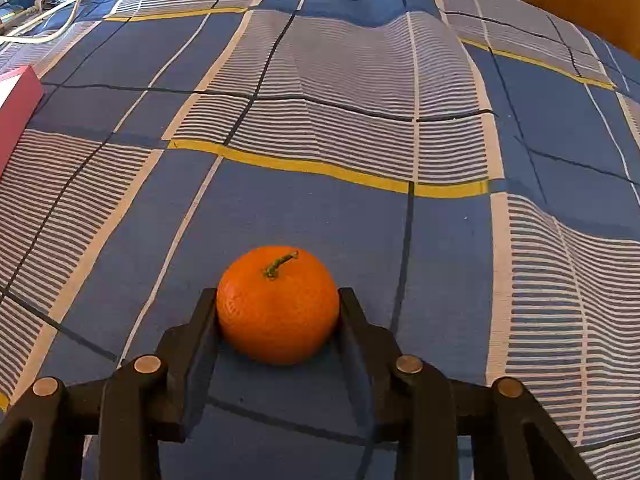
Q1. Is the tangerine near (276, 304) too wide to fit between gripper fingers opened all the way to 9 cm?
A1. No.

Q2. As seen in the frame, should the tangerine be carried up or down to reach the blue checked cloth near (519, 201)?
A2. Up.

Q3. The tangerine is fixed in place; which horizontal direction should the blue checked cloth near (519, 201) be shifted to reach it?
A3. Left.

